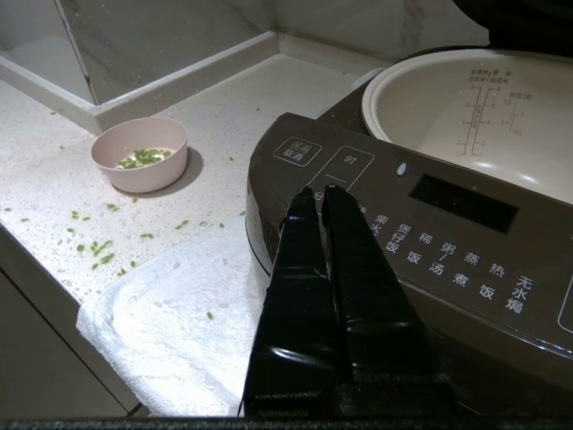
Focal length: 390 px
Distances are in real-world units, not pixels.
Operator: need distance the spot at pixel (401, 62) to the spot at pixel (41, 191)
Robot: Approx. 0.460 m.
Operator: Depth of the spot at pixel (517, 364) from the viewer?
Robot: Approx. 0.121 m.
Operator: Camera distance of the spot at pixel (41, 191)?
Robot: Approx. 0.496 m.
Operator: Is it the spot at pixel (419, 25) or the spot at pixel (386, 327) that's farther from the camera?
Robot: The spot at pixel (419, 25).
